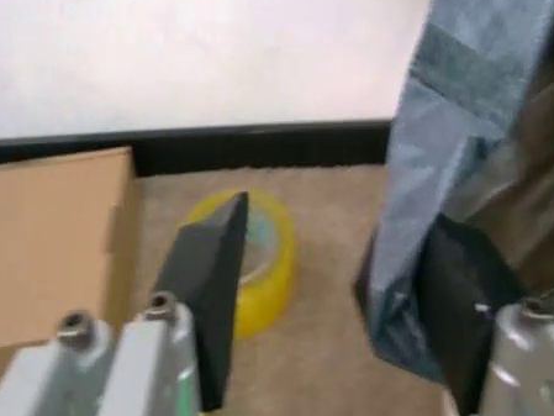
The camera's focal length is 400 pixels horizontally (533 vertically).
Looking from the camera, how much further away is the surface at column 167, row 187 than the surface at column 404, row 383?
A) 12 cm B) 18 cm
A
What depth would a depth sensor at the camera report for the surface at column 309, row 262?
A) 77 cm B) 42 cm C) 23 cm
B
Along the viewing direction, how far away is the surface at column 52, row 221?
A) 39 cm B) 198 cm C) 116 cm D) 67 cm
A
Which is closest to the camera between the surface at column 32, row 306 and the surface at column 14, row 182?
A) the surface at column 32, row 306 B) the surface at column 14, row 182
A
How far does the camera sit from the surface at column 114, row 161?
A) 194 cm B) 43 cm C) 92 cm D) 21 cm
B
